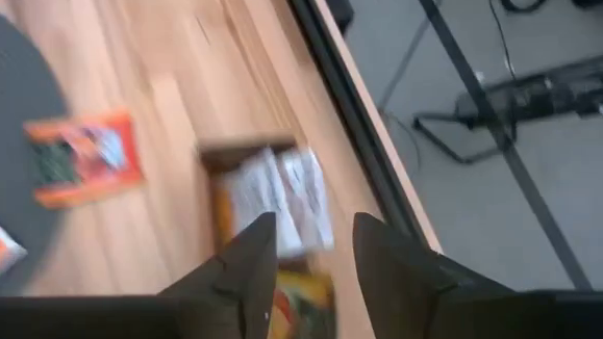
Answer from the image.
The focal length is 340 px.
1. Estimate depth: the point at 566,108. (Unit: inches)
Approx. 40.2 in.
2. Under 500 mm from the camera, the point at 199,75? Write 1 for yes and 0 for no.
1
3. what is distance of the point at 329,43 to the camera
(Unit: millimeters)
Approx. 327 mm.
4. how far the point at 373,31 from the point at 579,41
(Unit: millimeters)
Approx. 1049 mm.
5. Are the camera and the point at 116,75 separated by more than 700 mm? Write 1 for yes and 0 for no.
0
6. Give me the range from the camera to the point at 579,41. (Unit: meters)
Approx. 1.639 m.
